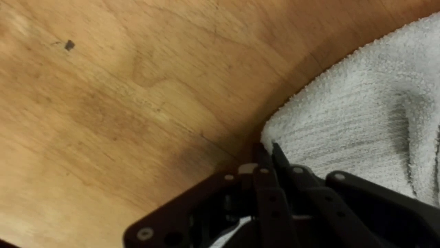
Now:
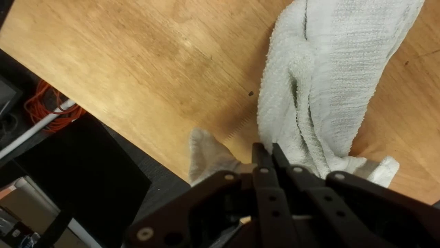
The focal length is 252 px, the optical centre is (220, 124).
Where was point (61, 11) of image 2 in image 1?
out of view
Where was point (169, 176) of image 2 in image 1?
hidden
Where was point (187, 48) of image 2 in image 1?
[161, 124]
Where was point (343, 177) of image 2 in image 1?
on the gripper
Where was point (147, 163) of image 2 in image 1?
hidden
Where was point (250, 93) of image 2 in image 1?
hidden
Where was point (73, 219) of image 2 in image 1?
out of view
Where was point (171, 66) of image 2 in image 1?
[138, 153]
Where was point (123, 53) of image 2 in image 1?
[53, 142]
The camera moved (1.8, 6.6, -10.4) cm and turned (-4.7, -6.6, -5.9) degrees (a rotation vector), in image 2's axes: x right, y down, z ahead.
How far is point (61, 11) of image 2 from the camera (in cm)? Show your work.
Match in image 1: out of view, so can't triangulate
Estimated depth ≈ 26.8 cm
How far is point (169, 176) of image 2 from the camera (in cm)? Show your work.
Match in image 1: hidden, so can't triangulate
Estimated depth ≈ 145.2 cm
